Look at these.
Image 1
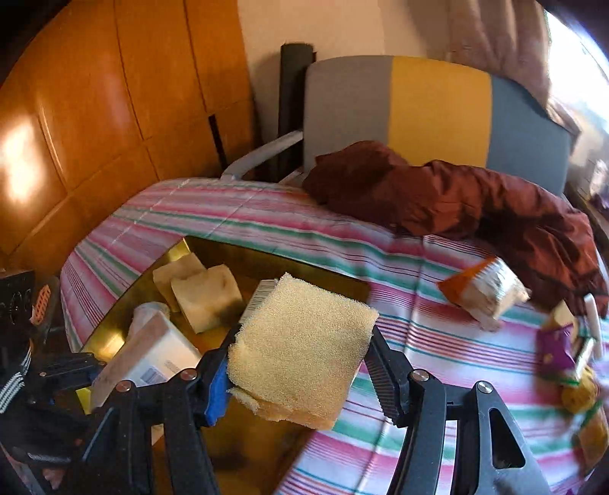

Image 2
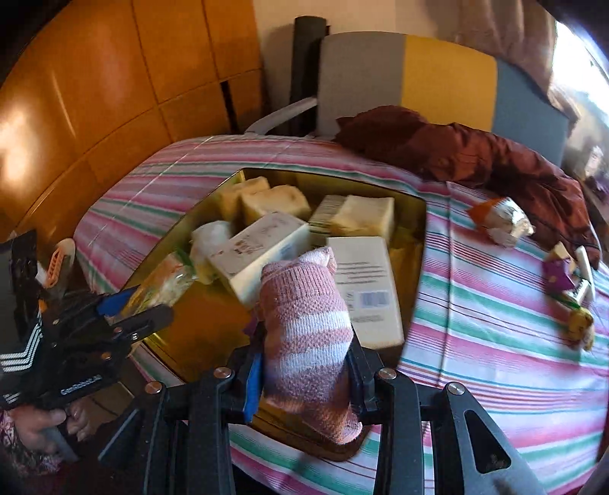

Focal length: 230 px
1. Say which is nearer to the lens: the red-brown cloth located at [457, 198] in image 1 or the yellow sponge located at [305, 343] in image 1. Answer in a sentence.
Between the red-brown cloth located at [457, 198] in image 1 and the yellow sponge located at [305, 343] in image 1, the lens is nearest to the yellow sponge.
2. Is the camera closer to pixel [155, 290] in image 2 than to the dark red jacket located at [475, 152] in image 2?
Yep.
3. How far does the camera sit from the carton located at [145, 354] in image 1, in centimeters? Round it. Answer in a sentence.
The z-distance from the camera to the carton located at [145, 354] in image 1 is 12 centimeters.
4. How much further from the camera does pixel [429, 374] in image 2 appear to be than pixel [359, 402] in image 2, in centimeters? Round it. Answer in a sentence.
From the viewpoint, pixel [429, 374] in image 2 is farther than pixel [359, 402] in image 2 by approximately 10 centimeters.
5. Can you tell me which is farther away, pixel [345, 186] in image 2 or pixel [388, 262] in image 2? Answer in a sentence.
Of the two, pixel [345, 186] in image 2 and pixel [388, 262] in image 2, the farther is pixel [345, 186] in image 2.
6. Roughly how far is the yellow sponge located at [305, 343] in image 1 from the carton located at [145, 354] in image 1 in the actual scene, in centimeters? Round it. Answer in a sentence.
The distance from the yellow sponge located at [305, 343] in image 1 to the carton located at [145, 354] in image 1 is 11 centimeters.
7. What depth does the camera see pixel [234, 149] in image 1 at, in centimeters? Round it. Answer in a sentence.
Pixel [234, 149] in image 1 is at a depth of 117 centimeters.
